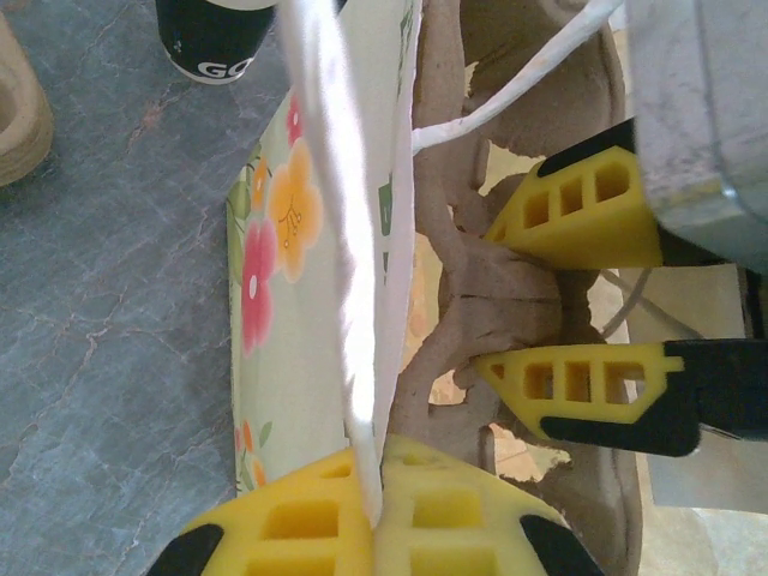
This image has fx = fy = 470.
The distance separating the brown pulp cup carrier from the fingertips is 24.9 cm.
